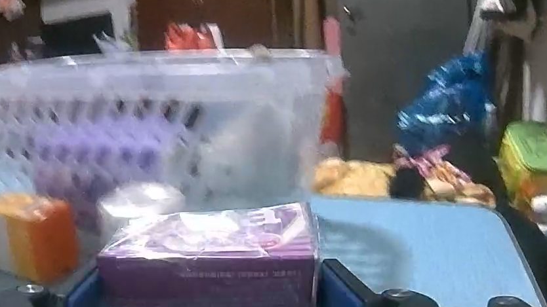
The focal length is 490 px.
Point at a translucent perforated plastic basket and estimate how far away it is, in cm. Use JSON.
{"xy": [225, 127], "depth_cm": 25.9}
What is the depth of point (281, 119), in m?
0.27
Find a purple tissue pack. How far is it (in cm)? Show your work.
Position in the image: (185, 275)
Edge pixels: (100, 274), (317, 274)
Apparent size = 317 − 100 = 217 px
Actual size ≈ 5.9 cm
Depth = focal length × actual size / apparent size = 490 × 5.9 / 217 = 13.3 cm
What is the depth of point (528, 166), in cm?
94.9
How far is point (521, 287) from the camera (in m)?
0.25
